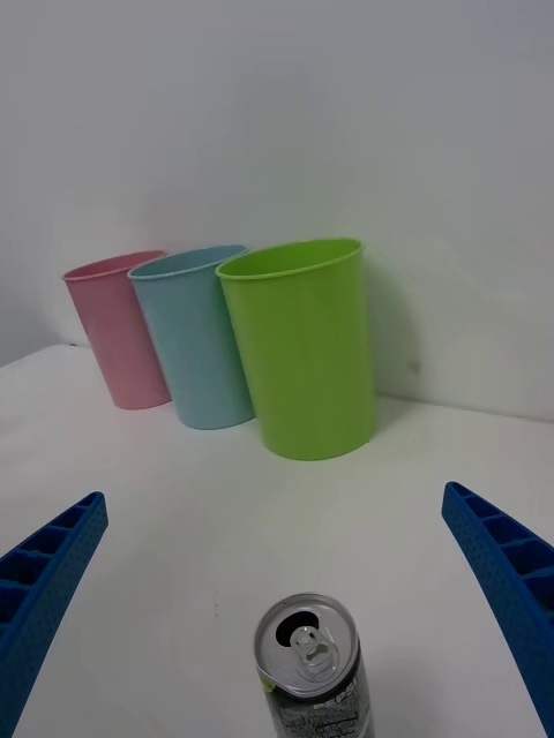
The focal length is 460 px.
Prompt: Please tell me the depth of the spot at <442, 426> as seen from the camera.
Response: 541 mm

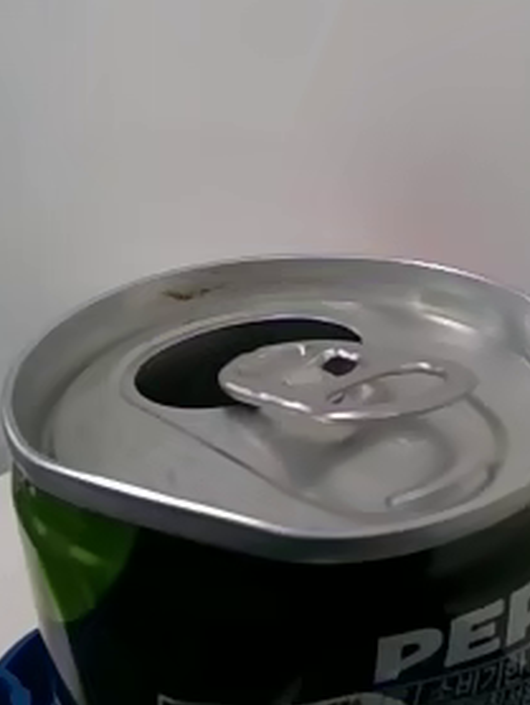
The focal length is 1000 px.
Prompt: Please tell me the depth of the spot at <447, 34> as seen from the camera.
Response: 495 mm

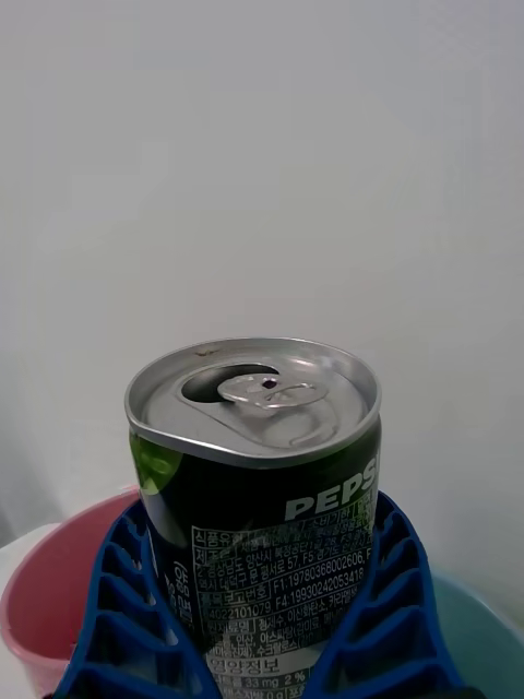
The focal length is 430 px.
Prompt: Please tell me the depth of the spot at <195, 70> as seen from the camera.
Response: 241 mm

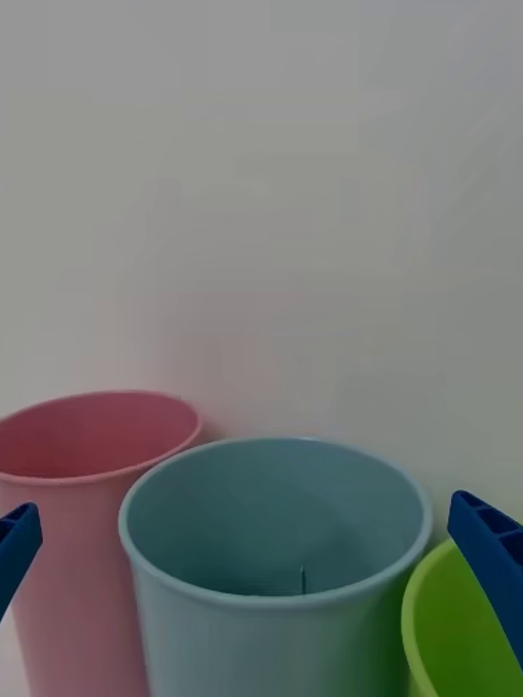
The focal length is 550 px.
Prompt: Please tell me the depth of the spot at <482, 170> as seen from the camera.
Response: 276 mm

